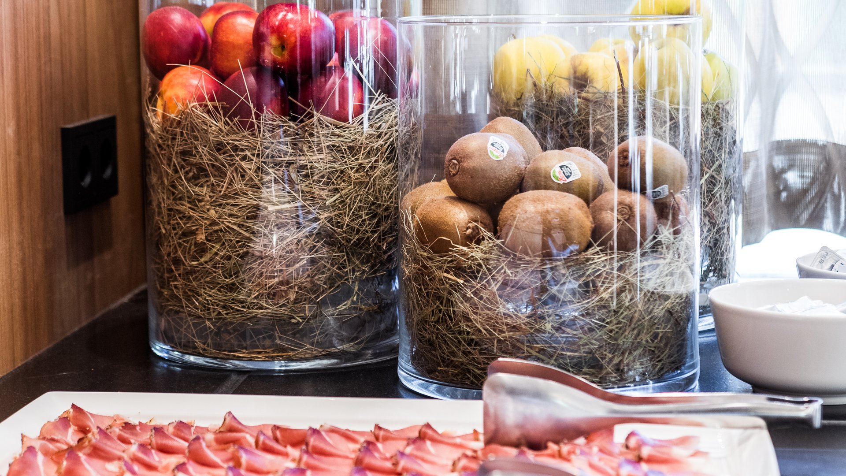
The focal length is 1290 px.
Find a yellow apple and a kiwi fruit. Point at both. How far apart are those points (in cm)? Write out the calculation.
Yellow apple: at (670, 71), depth ≈ 92.1 cm
Kiwi fruit: at (545, 224), depth ≈ 87.2 cm
Gap across the image ≈ 14.4 cm
Depth gap = 92.1 − 87.2 = 4.9 cm
Distance = √(gap across the image² + depth gap²) = √(14.4² + 4.9²) = 15.2 cm
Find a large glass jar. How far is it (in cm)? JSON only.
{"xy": [551, 198], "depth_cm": 87.1}
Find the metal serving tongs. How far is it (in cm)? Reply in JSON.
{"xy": [596, 409], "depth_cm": 86.1}
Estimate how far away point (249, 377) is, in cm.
101.1
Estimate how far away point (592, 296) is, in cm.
88.9
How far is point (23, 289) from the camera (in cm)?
102.9
